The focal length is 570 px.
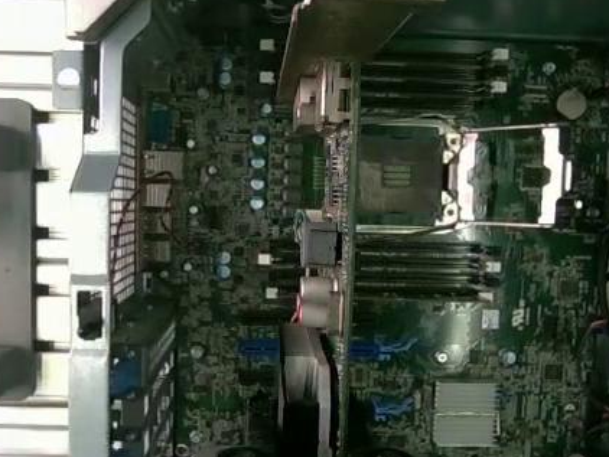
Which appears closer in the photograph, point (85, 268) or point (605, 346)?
point (85, 268)

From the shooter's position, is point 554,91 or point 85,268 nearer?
point 85,268

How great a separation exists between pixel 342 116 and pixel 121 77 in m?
0.135

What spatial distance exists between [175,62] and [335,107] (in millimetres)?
259

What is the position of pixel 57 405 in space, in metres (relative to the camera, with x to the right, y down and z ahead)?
(-0.173, 0.124, 0.385)

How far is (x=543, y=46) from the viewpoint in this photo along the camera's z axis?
38.2 cm

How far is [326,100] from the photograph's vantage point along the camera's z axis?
0.136 m

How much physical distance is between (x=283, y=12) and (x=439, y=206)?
15.7 cm

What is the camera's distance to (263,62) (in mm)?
358

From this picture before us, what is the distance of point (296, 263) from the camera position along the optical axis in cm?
37.0

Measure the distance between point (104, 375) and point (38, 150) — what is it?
0.719 ft

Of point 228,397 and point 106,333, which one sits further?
point 228,397

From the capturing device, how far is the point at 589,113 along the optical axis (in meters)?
0.386

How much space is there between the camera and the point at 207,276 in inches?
14.66

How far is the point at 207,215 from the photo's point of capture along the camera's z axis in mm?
368

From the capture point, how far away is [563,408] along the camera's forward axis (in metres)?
0.393

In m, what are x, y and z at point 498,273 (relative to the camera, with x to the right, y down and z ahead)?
(0.129, 0.030, 0.383)

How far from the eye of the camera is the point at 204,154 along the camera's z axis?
0.369 m

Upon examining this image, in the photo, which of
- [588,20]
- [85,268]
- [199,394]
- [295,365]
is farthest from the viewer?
[199,394]

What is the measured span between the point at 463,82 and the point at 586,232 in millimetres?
130

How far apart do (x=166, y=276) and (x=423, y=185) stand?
0.178 meters

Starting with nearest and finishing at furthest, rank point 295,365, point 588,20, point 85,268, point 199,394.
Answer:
point 295,365 < point 85,268 < point 588,20 < point 199,394

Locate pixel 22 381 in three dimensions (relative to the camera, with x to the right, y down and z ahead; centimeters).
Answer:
(-19.4, 10.5, 37.8)
